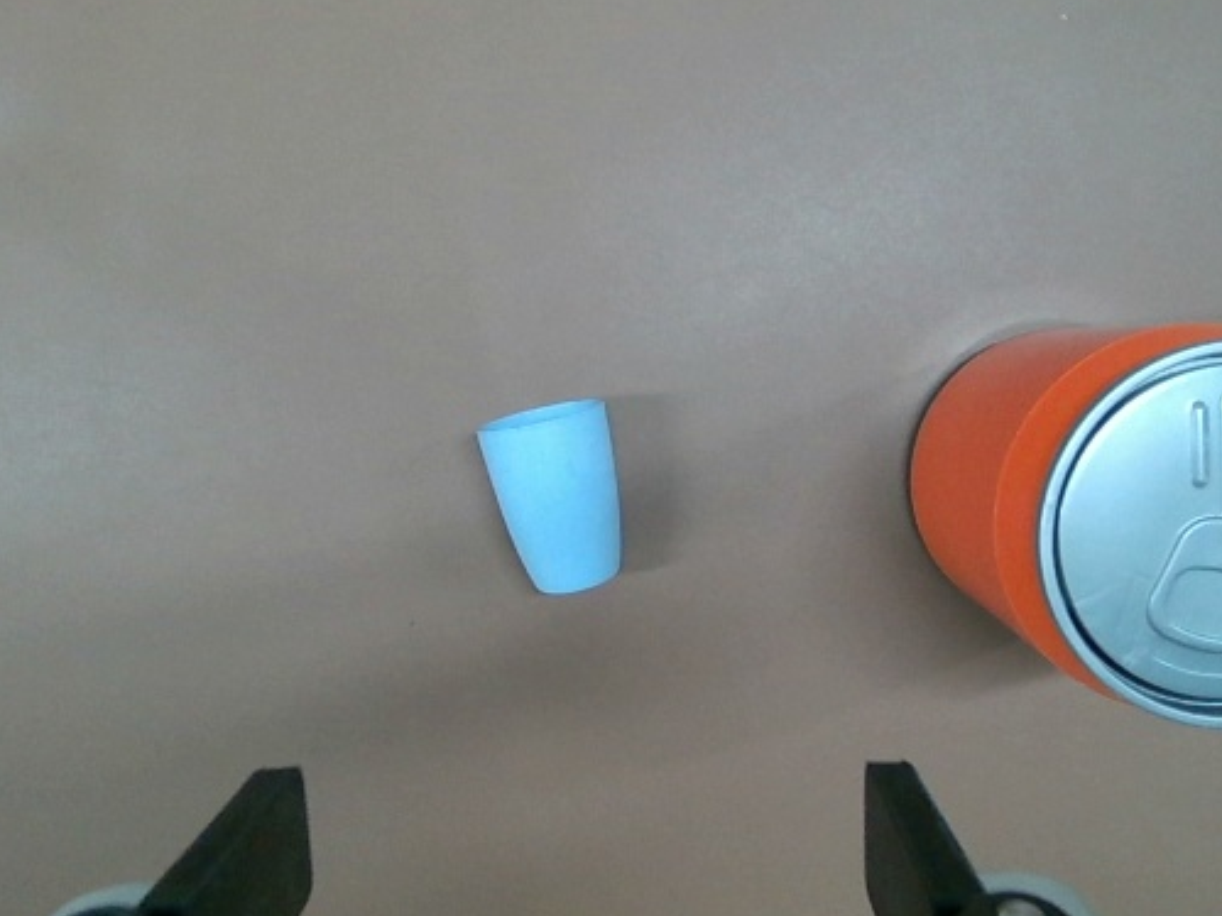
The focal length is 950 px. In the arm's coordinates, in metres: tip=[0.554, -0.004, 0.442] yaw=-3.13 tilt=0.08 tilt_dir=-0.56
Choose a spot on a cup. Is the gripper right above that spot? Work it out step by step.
Cup: pixel (1132, 518)
Spot straight below the gripper: (676, 477)
Gap right in the picture ≈ 0.200 m
Gap up in the picture ≈ 0.005 m, ignoring height (the point only appears below the landing spot because of the viewpoint)
Picture right, in the arm's axes = (cos(yaw), sin(yaw)) = (cos(-3.13), sin(-3.13)) = (-1.000, -0.012)
Picture up, in the arm's axes = (-sin(yaw), cos(yaw)) = (0.012, -1.000)
Move = gap right × picture right + gap up × picture up = 0.200 × (-1.000, -0.012) + 0.005 × (0.012, -1.000) = (-0.200, -0.007) m
Goal = tip + move = (0.554, -0.004) + (-0.200, -0.007) = (0.354, -0.011) m
Length of the move = √((-0.200)² + (-0.007)²) = 0.200 m
Lined up (within 0.02 m)? 0.200 ≥ 0.02, so no
